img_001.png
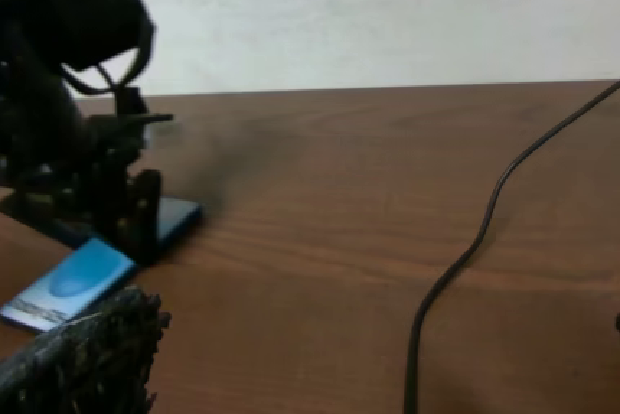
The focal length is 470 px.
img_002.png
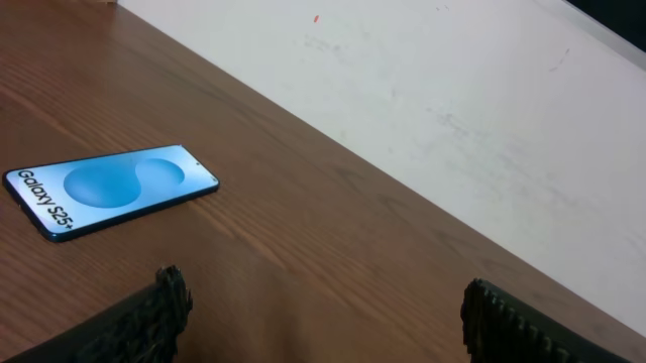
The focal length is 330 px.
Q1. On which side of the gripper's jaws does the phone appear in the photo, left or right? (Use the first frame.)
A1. left

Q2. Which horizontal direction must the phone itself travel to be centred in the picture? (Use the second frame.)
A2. right

